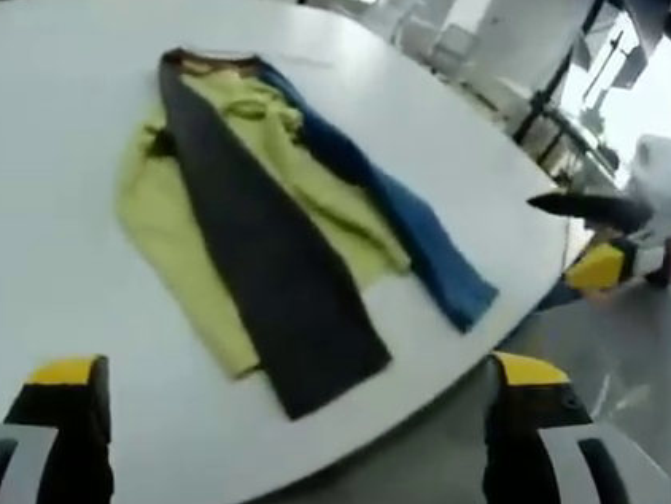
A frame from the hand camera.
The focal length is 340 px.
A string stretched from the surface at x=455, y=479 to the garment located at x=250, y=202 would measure 28.1 centimetres.
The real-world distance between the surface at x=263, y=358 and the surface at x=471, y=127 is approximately 69.0 centimetres.
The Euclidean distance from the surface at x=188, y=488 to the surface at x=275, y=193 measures 23.7 centimetres.
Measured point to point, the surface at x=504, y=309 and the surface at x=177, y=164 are 35.3 centimetres apart.
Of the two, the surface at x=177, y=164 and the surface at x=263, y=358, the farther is the surface at x=177, y=164.
